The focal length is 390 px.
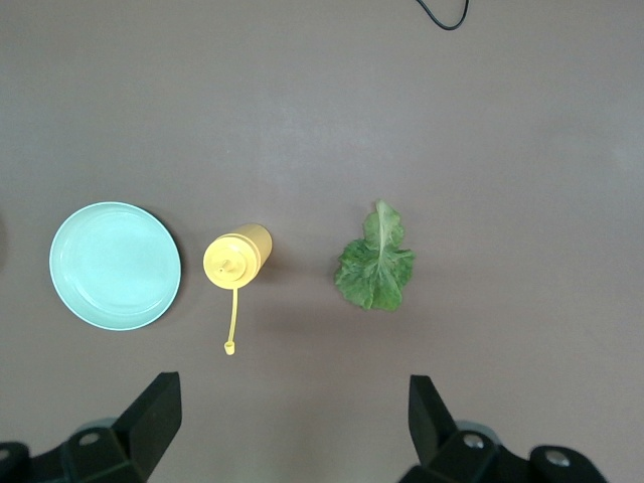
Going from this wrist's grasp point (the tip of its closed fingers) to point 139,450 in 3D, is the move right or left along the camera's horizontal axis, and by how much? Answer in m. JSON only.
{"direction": "left", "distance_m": 0.046}

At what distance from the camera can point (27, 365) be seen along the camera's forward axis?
2.077 ft

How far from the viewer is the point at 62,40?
0.567 metres

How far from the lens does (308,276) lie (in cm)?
61.3

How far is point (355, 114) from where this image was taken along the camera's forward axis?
580 mm

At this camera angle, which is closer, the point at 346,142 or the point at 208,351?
the point at 346,142

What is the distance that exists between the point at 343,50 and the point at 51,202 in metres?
0.502

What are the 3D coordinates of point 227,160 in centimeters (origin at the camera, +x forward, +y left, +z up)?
(58.9, 14.6, 12.5)

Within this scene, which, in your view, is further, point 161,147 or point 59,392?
point 59,392

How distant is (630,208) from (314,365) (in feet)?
1.813

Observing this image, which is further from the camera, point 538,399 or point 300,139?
point 538,399

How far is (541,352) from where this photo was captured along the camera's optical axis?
62.9cm

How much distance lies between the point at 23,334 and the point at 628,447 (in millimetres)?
1018

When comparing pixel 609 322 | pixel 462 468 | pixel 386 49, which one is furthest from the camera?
pixel 609 322

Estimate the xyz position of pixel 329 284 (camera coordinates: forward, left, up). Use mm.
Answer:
(614, -8, -65)

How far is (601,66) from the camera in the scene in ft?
1.870

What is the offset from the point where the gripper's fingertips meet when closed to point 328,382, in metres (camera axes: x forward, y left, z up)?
(0.472, -0.017, -0.169)

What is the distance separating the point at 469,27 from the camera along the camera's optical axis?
1.849 ft

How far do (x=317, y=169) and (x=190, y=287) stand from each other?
0.891 feet

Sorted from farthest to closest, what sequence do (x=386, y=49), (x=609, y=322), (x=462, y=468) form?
(x=609, y=322) > (x=386, y=49) > (x=462, y=468)

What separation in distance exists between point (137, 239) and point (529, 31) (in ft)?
2.176

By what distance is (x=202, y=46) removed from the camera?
0.567 m

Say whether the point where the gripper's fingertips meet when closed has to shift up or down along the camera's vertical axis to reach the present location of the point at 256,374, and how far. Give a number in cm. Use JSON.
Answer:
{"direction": "down", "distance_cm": 15.5}

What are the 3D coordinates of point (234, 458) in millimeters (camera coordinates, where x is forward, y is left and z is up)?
(655, 152, -365)

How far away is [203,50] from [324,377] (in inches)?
21.14

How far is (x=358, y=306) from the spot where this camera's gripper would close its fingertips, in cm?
46.2

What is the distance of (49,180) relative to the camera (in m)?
0.593
